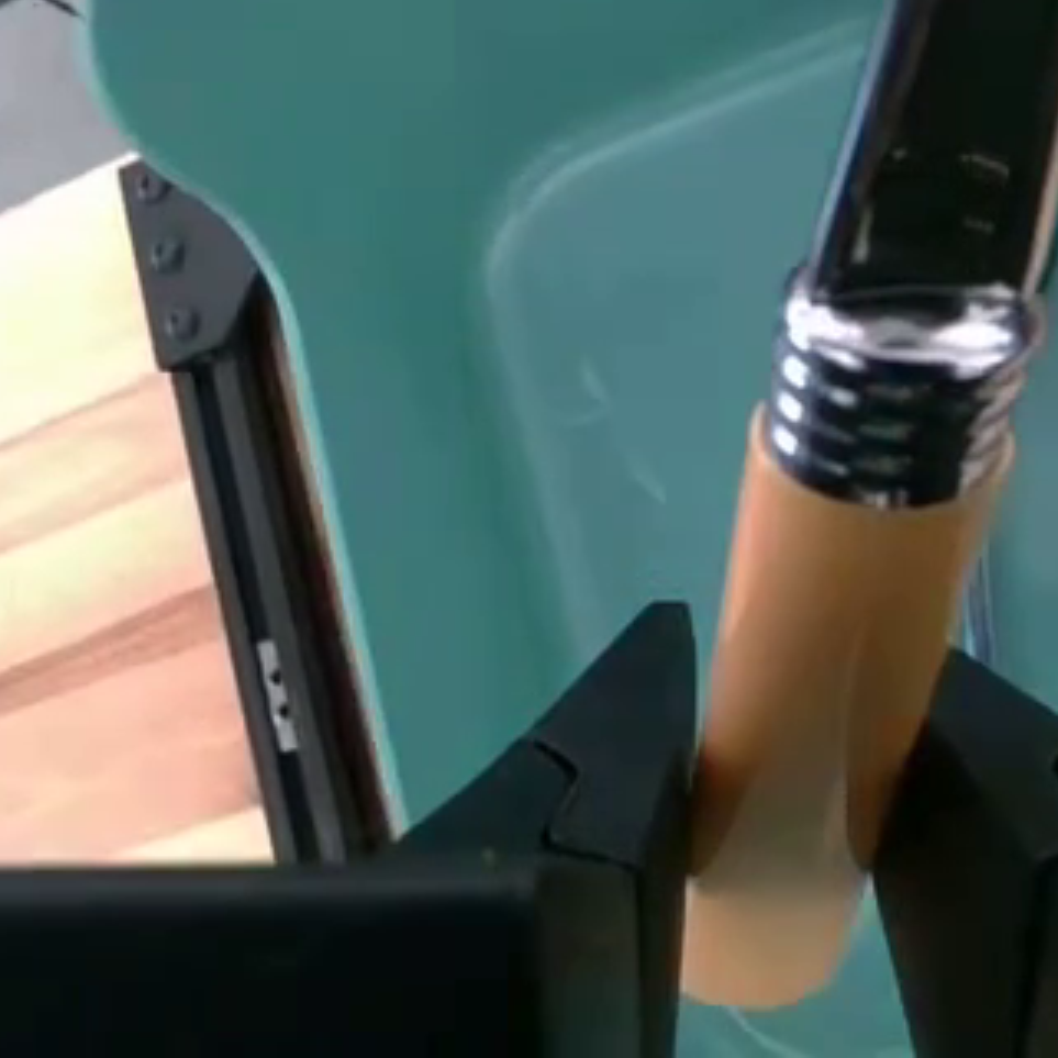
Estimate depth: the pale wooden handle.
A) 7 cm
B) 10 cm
A

